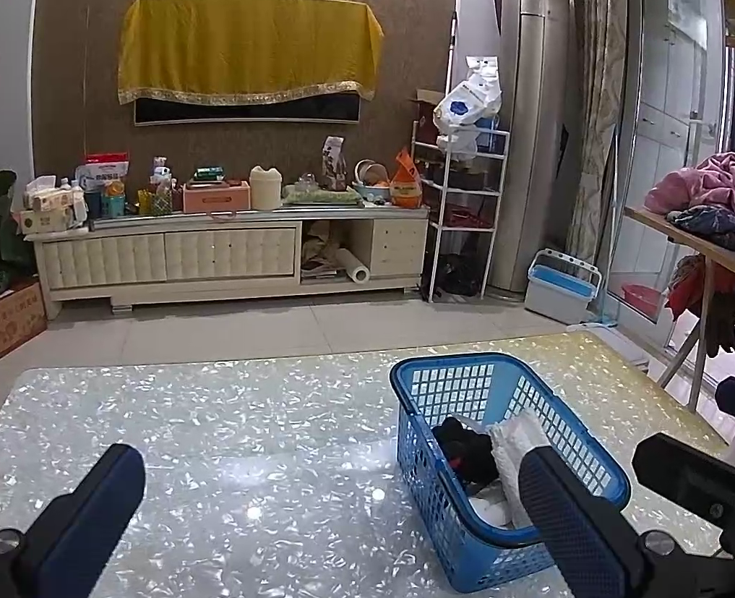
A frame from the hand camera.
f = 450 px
Operator: From the camera's point of view, is point (587, 481) more than 59 centimetres away? Reply YES or NO.
Robot: NO
Operator: Can you tell me whether point (576, 289) or point (379, 344) is closer to the camera?
Robot: point (379, 344)
Operator: Point (576, 289) from point (37, 356), distance, in centimeters? A rough figure will do. Write numbers in words.
Robot: two hundred thirty-nine centimetres
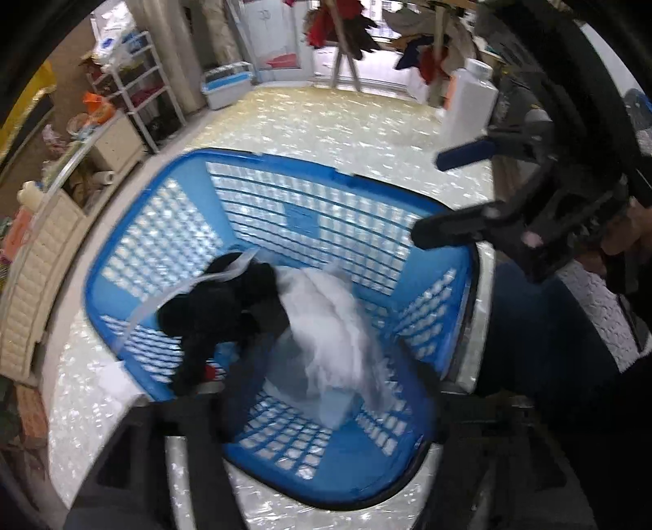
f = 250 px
Operator: From the camera's point of view, is the white plastic bottle @ (469, 102) more than 11 centimetres away? Reply YES or NO.
Robot: YES
Operator: Can you tell me whether point (436, 395) or point (390, 173) is closer to the camera?
Robot: point (436, 395)
Operator: The white plastic bottle @ (469, 102) from point (390, 173), distance, in centimeters? A rough figure will do. Write numbers in words.
Robot: eighteen centimetres
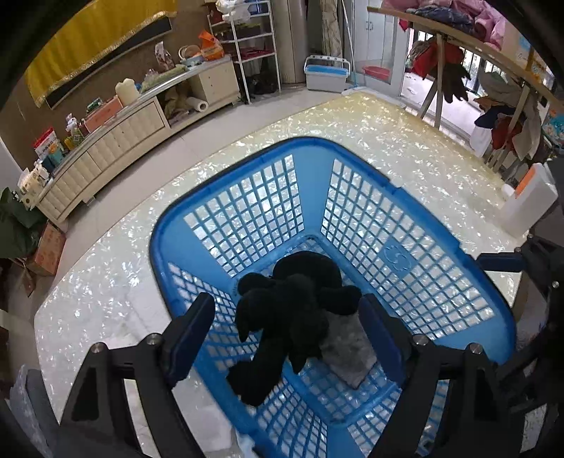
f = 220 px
Operator: From the camera's point of view, is the blue plastic basket @ (317, 143) more than 14 centimetres away? Reply YES or NO.
Robot: YES
Operator: Can you tell me whether point (362, 350) or the long low cabinet @ (116, 141) is closer to the camera?
Robot: point (362, 350)
Operator: The grey cloth @ (348, 349) from the blue plastic basket @ (317, 143), distance, in centimeters? A rough figure will do. Write numbers in words.
Robot: twenty-one centimetres
